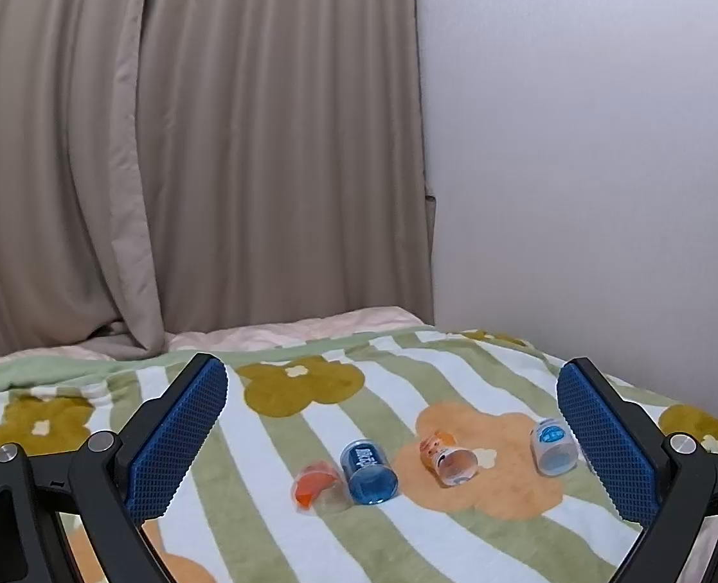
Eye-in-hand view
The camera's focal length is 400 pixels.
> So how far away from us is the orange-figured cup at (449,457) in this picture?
Estimated at 0.494 m.
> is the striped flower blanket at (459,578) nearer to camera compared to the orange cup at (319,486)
Yep
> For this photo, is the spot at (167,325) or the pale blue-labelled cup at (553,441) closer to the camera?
That's the pale blue-labelled cup at (553,441).
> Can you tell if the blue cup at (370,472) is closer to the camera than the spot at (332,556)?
Nope
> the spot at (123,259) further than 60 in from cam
Nope
